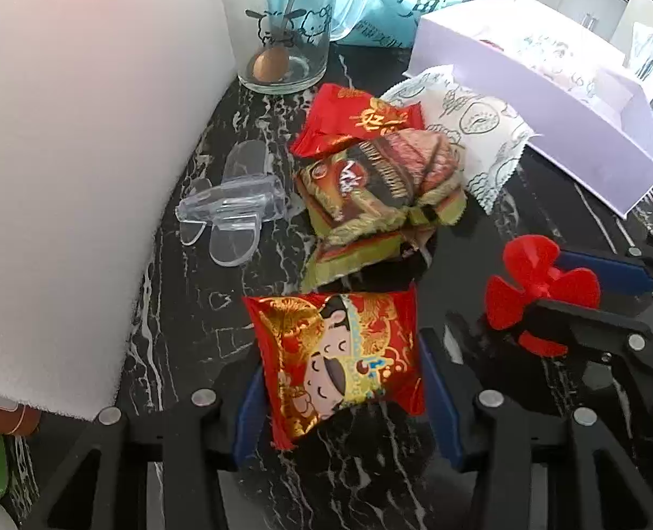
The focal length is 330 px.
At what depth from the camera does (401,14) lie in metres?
0.216

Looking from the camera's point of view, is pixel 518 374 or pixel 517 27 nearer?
pixel 518 374

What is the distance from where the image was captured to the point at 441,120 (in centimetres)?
17.5

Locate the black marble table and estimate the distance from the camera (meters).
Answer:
(359, 508), 0.114 meters

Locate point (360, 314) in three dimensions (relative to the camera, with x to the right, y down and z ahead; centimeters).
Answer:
(1.2, 1.7, 11.4)

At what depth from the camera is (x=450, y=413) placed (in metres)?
0.074

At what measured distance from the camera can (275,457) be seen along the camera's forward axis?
12.5cm

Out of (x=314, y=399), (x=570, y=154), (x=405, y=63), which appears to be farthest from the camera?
(x=405, y=63)

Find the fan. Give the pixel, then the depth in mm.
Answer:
(537, 276), 116 mm

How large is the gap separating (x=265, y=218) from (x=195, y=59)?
12.6 centimetres

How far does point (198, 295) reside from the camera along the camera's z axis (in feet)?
0.514

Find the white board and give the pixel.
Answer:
[63, 114]

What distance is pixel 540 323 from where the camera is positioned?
109 millimetres

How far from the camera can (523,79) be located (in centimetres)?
17.5

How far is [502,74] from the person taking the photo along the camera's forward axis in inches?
7.26

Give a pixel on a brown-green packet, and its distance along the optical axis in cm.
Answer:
(381,190), 12.6 cm

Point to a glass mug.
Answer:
(278,23)

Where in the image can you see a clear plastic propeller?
(235, 211)

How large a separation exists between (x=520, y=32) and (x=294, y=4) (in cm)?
32.3

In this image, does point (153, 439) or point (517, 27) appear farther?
point (517, 27)

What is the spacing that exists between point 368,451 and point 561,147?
0.239 metres

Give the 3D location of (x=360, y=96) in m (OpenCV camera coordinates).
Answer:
(0.019, -0.097, 0.173)

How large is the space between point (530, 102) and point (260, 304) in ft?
0.739
